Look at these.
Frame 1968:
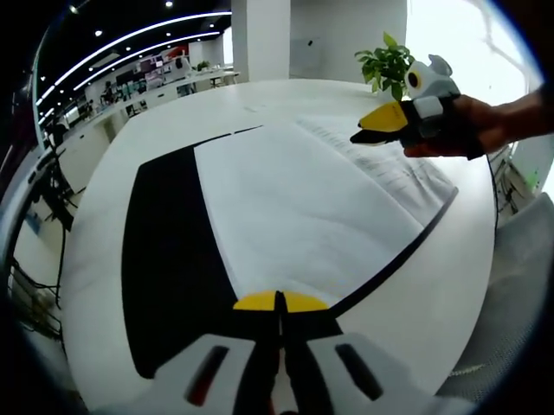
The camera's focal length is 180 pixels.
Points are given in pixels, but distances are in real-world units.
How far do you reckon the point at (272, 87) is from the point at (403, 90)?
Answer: around 61.7 cm
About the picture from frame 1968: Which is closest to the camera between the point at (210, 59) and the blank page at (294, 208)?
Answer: the blank page at (294, 208)
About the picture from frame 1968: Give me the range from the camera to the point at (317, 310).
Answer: around 7.8 cm
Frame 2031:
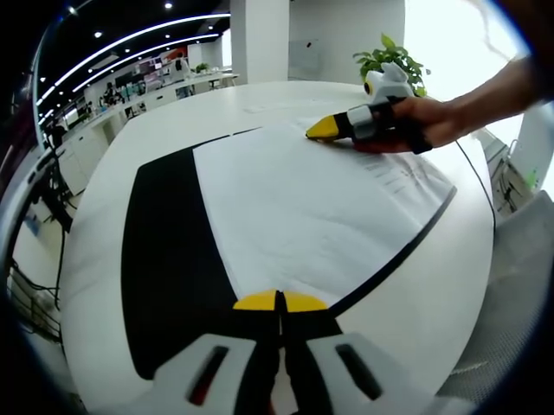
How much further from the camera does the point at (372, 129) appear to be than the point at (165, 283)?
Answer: around 8.5 cm
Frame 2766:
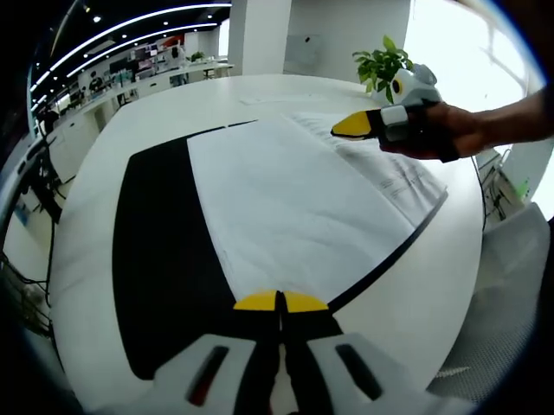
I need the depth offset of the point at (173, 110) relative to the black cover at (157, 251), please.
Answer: around 24.4 cm
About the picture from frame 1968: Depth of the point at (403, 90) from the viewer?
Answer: around 56.4 cm
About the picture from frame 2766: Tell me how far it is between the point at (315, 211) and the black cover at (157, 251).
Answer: around 15.2 cm
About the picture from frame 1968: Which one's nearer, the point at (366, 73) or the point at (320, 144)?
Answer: the point at (320, 144)
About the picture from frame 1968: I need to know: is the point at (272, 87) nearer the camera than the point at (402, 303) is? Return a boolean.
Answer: false
